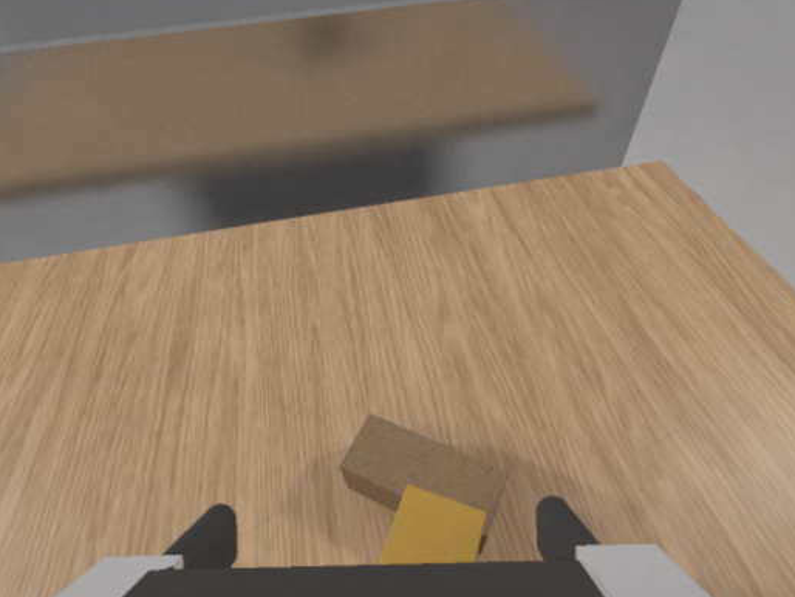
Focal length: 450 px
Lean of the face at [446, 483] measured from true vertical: 90 degrees
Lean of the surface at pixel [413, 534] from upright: 90 degrees
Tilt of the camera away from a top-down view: 42 degrees
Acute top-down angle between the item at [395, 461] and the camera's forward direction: 60 degrees
